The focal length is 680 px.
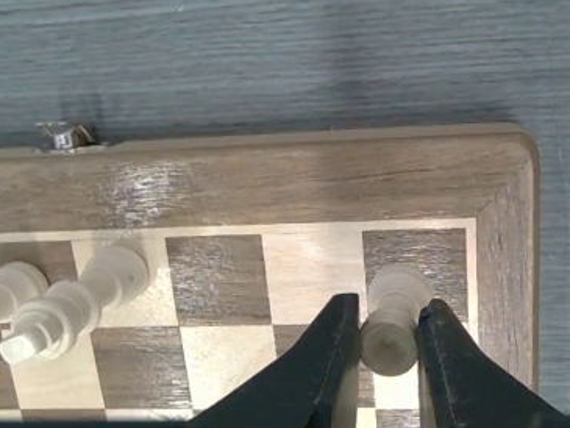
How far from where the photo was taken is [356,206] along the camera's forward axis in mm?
199

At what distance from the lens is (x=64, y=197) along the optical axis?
220mm

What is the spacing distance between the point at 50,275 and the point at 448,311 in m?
0.147

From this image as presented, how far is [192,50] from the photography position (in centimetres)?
22.4

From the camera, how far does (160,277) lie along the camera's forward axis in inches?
8.67

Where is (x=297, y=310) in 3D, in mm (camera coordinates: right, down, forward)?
(5, 30, 212)

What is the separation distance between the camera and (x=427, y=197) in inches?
7.61

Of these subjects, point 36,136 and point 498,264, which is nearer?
point 498,264

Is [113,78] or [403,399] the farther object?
[113,78]

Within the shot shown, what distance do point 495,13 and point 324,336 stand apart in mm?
131

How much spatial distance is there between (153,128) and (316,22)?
6.5 cm

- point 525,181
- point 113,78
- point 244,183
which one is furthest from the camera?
point 113,78

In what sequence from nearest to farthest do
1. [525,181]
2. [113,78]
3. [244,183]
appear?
[525,181], [244,183], [113,78]

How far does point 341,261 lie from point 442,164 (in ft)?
0.140

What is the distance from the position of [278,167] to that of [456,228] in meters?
0.055

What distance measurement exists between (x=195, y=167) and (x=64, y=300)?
0.052 metres

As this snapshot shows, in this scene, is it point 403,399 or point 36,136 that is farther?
point 36,136

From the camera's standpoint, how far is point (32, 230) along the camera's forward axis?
22.6 centimetres

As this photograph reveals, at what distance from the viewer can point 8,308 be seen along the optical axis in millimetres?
214

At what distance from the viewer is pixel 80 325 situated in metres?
0.187

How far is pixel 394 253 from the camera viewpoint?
200 millimetres

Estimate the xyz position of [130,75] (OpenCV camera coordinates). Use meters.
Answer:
(-0.049, -0.045, 0.231)

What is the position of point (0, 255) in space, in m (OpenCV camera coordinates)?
(-0.088, 0.013, 0.231)
